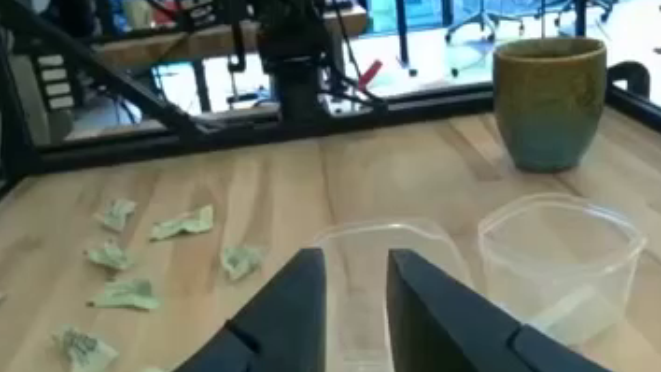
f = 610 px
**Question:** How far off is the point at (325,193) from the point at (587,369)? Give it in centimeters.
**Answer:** 53.1 cm

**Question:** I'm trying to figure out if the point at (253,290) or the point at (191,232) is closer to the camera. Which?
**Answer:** the point at (253,290)

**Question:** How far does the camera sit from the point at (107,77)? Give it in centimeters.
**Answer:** 74.1 cm

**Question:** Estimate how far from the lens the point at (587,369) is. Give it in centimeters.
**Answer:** 6.8 cm

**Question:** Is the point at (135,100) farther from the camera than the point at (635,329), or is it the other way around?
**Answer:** the point at (135,100)

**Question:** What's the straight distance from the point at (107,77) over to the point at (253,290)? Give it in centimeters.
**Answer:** 41.9 cm

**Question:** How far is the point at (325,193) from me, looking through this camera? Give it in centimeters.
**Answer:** 59.8 cm

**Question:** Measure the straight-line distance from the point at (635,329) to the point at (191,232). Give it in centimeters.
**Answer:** 36.1 cm

